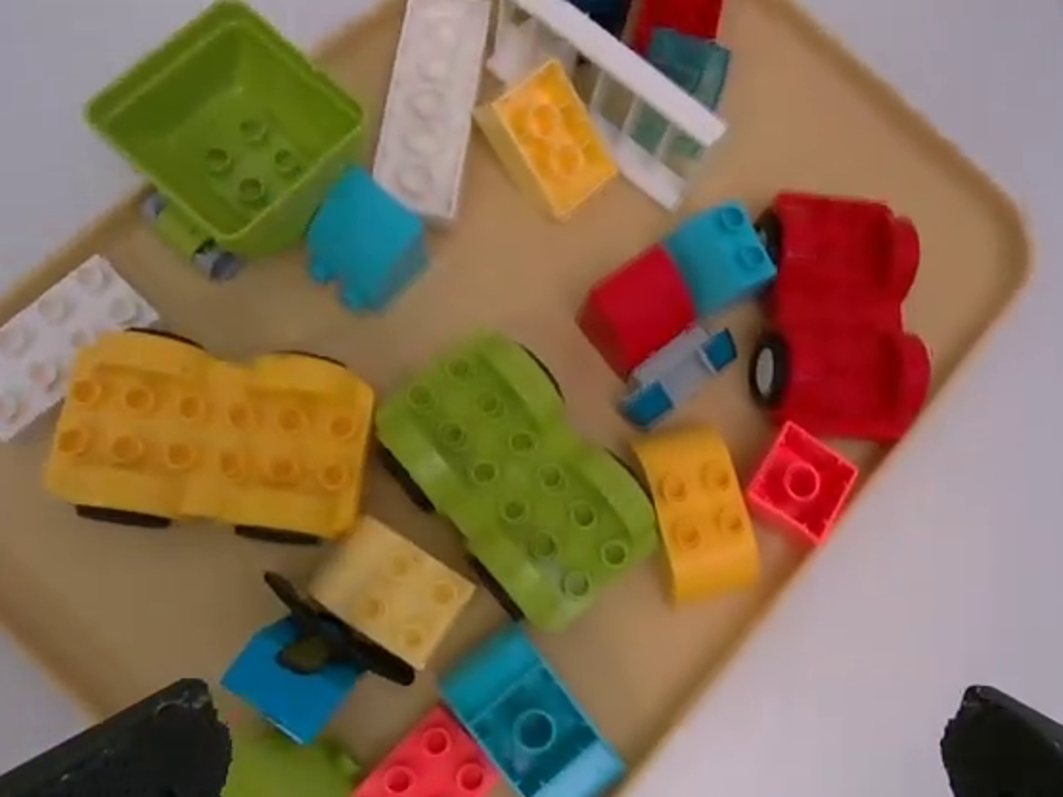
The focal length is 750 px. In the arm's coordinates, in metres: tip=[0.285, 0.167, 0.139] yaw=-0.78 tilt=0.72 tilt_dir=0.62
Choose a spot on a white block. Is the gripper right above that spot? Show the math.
White block: at (12, 380)
Where the gripper would land: (514, 678)
Error right in the image: about -0.168 m
Error up in the image: about 0.097 m
Image right, in the arm's axes = (cos(yaw), sin(yaw)) = (cos(-0.78), sin(-0.78)) = (0.711, -0.703)
Image up, in the arm's axes = (-sin(yaw), cos(yaw)) = (0.703, 0.711)
Move = error right * image right + error up * image up = -0.168 * (0.711, -0.703) + 0.097 * (0.703, 0.711) = (-0.051, 0.187) m
Goal = tip + move = (0.285, 0.167) + (-0.051, 0.187) = (0.234, 0.354) m
Distance to move = sqrt((-0.051)^2 + 0.187^2) = 0.194 m
Lined up (within 0.02 m)? 0.194 >= 0.02, so no
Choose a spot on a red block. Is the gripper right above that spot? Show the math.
Red block: at (433, 778)
Where the gripper would land: (514, 678)
Error right in the image: about -0.026 m
Error up in the image: about -0.031 m
Image right, in the arm's axes = (cos(yaw), sin(yaw)) = (cos(-0.78), sin(-0.78)) = (0.711, -0.703)
Image up, in the arm's axes = (-sin(yaw), cos(yaw)) = (0.703, 0.711)
Move = error right * image right + error up * image up = -0.026 * (0.711, -0.703) + (-0.031) * (0.703, 0.711) = (-0.040, -0.004) m
Goal = tip + move = (0.285, 0.167) + (-0.040, -0.004) = (0.245, 0.163) m
Distance to move = sqrt((-0.040)^2 + (-0.004)^2) = 0.040 m
Lined up (within 0.02 m)? 0.040 >= 0.02, so no
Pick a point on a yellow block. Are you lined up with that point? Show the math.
Yellow block: at (688, 466)
Where the gripper would land: (514, 678)
Error right in the image: about 0.060 m
Error up in the image: about 0.072 m
Image right, in the arm's axes = (cos(yaw), sin(yaw)) = (cos(-0.78), sin(-0.78)) = (0.711, -0.703)
Image up, in the arm's axes = (-sin(yaw), cos(yaw)) = (0.703, 0.711)
Move = error right * image right + error up * image up = 0.060 * (0.711, -0.703) + 0.072 * (0.703, 0.711) = (0.093, 0.009) m
Goal = tip + move = (0.285, 0.167) + (0.093, 0.009) = (0.378, 0.176) m
Distance to move = sqrt(0.093^2 + 0.009^2) = 0.093 m
Lined up (within 0.02 m)? 0.093 >= 0.02, so no
